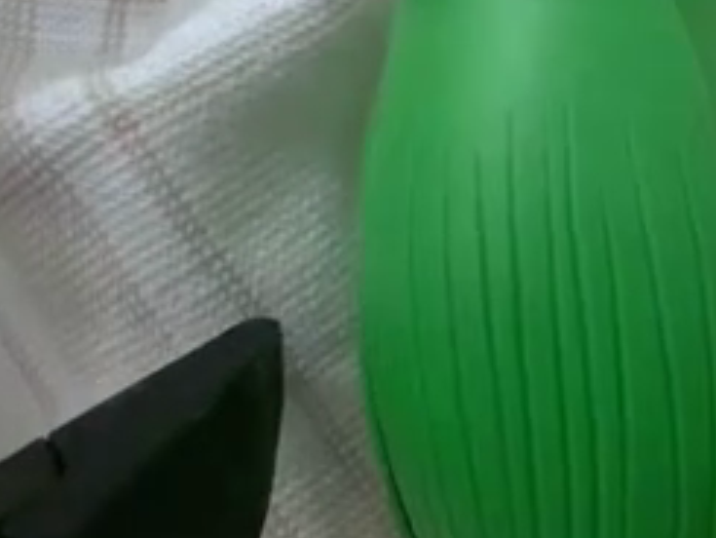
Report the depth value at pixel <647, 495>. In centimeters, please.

8.0 cm

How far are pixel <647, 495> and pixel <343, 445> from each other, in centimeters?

4.2 cm

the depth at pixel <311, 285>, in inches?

4.3 in

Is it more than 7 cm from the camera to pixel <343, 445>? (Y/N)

Y

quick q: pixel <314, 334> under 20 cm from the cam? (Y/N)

Y

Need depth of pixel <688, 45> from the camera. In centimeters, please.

7.9 cm

